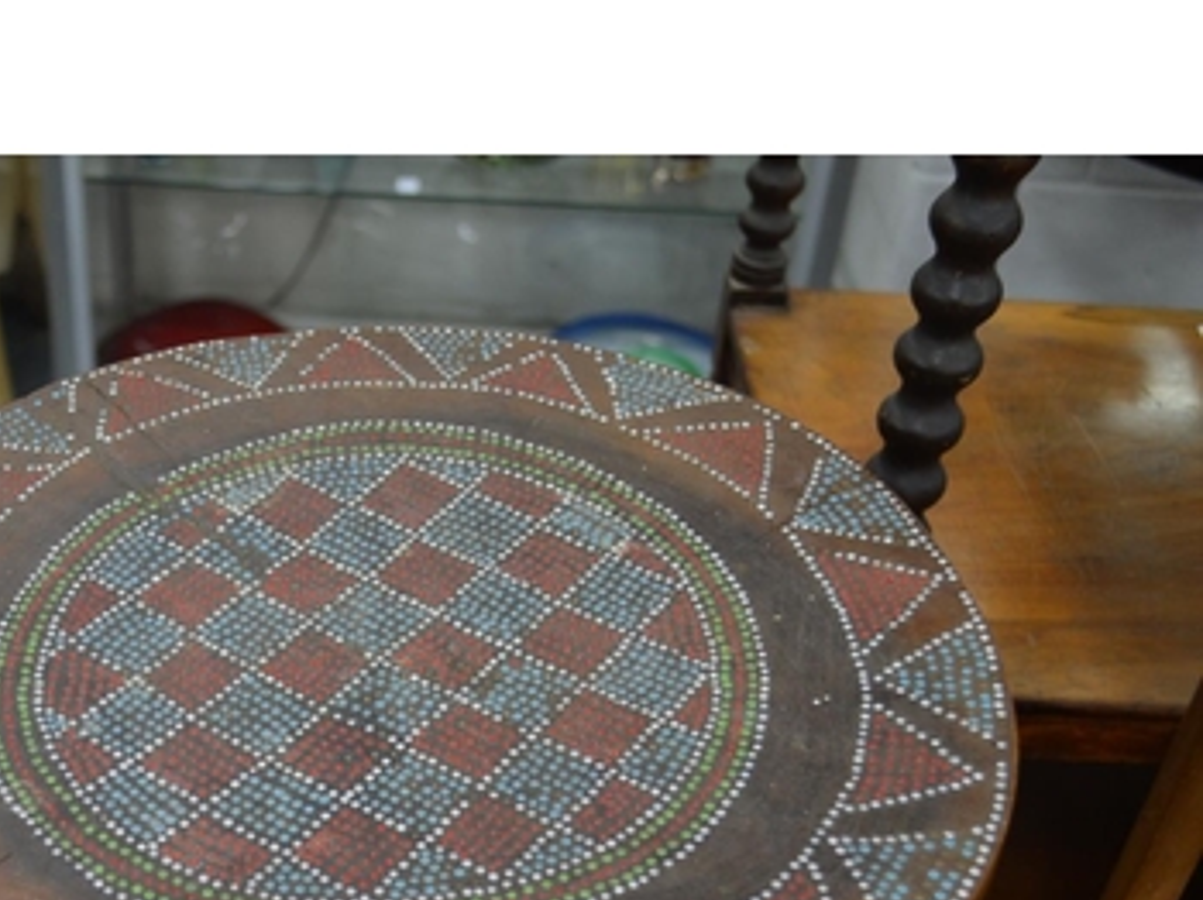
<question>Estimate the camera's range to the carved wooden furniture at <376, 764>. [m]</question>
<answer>Approx. 0.87 metres.</answer>
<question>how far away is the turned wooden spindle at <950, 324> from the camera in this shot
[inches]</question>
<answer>Approx. 40 inches.</answer>
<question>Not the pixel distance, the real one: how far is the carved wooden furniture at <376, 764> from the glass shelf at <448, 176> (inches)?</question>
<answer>Approx. 32 inches.</answer>
